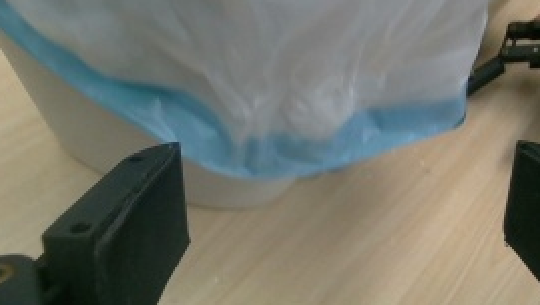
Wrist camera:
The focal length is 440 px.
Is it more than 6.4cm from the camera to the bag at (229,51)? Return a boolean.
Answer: true
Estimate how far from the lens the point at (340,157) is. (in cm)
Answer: 18cm
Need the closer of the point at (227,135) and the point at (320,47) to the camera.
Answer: the point at (320,47)
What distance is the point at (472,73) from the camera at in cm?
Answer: 36cm
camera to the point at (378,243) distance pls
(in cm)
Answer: 30cm
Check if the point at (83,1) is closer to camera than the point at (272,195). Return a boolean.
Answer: true
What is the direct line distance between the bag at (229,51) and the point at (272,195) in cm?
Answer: 17cm
